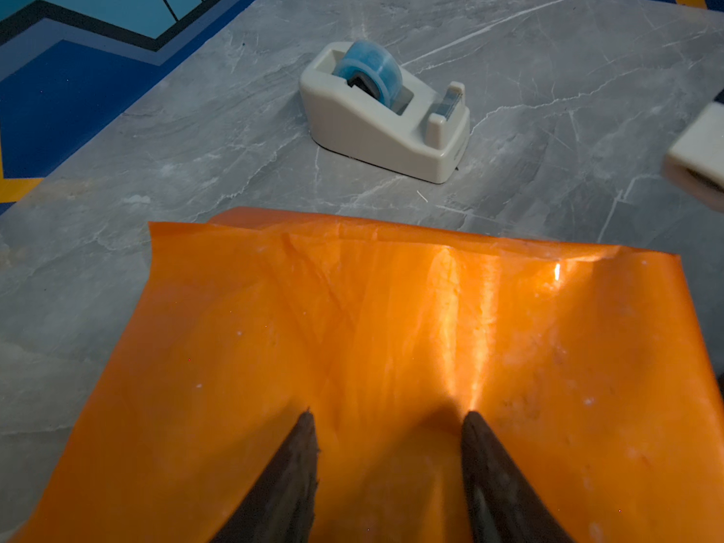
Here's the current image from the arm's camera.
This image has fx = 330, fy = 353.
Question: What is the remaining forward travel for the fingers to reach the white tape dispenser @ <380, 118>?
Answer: About 6.4 inches.

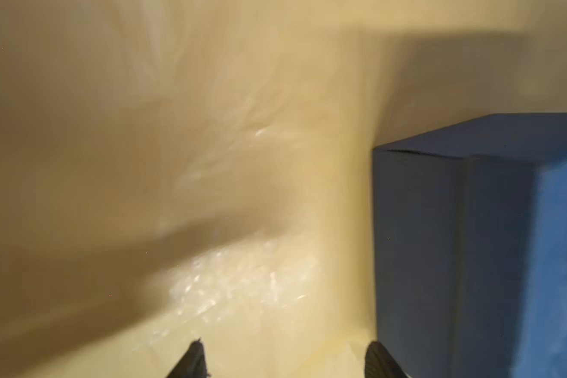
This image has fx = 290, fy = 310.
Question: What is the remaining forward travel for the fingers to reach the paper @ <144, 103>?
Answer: About 1.4 inches.

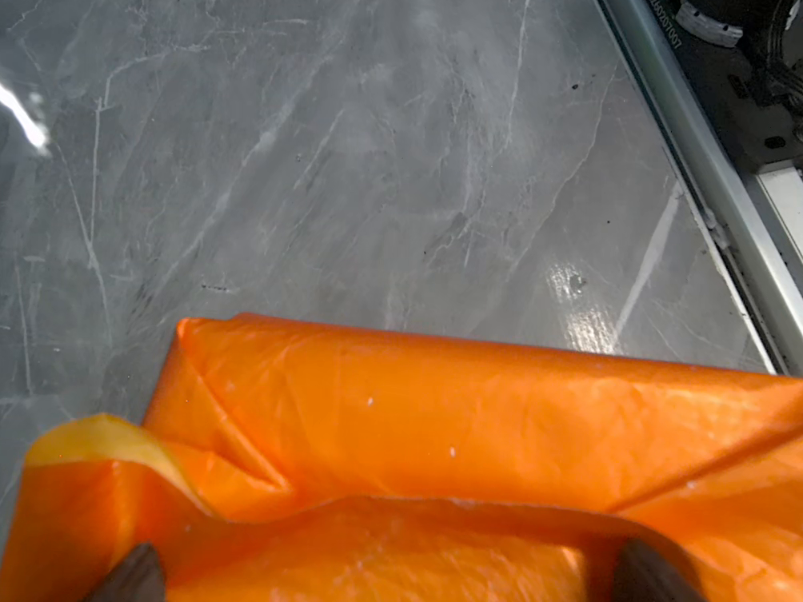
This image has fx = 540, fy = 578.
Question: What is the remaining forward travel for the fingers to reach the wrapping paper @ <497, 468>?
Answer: About 0.5 inches.

